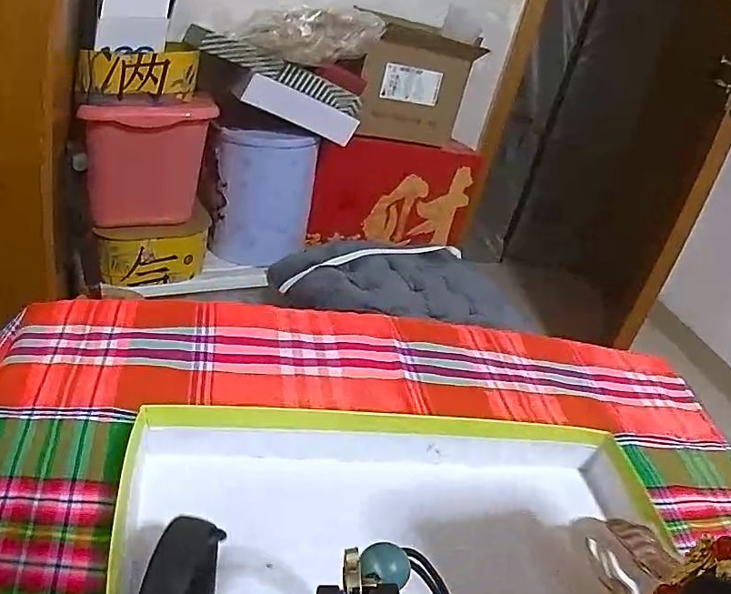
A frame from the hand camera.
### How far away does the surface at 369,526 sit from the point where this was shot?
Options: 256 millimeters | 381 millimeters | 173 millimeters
256 millimeters

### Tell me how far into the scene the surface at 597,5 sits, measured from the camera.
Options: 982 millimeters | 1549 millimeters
1549 millimeters

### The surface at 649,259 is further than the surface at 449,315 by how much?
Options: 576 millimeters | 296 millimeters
296 millimeters

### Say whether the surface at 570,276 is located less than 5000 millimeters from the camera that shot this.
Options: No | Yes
Yes

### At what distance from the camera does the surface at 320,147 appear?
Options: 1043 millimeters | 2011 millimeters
1043 millimeters

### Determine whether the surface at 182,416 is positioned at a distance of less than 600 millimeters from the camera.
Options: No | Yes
Yes

